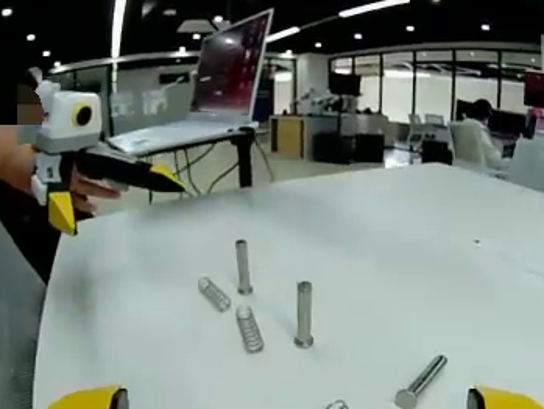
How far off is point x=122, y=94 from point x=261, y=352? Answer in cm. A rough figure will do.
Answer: Approximately 610 cm.
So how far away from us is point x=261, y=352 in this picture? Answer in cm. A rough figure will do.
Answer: That's 25 cm.
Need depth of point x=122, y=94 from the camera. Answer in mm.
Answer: That's 5297 mm.
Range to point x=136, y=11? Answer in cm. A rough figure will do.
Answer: I'd say 411 cm.
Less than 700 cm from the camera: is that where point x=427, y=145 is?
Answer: yep
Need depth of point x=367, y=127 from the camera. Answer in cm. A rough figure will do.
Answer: It's roughly 522 cm from the lens.
